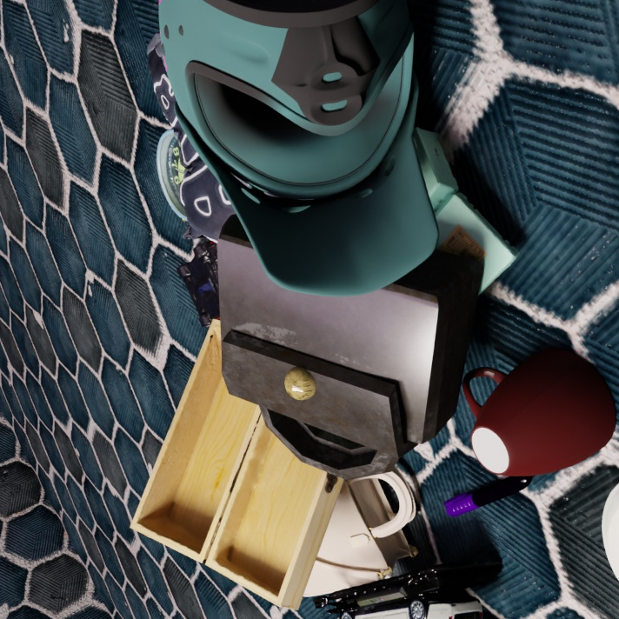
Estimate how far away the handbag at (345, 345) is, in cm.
61.8
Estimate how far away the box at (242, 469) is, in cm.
82.9
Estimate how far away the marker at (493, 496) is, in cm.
71.8
